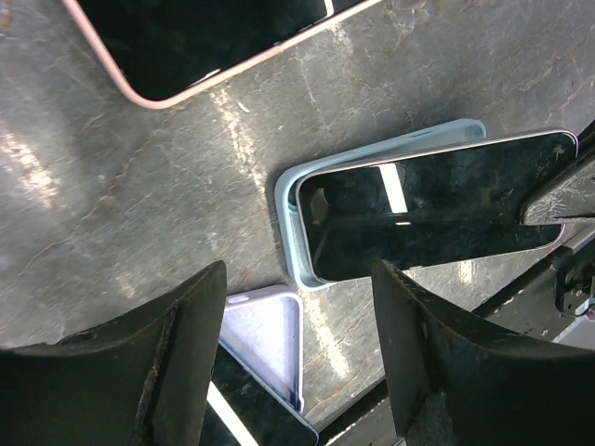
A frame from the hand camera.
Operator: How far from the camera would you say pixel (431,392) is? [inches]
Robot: 3.3 in
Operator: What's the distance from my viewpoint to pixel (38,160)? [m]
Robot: 0.143 m
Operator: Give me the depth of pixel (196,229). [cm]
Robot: 18.3 cm
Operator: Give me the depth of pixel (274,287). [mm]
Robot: 212 mm
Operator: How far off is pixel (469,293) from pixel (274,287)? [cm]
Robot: 19.2 cm
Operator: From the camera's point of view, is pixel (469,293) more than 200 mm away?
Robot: yes
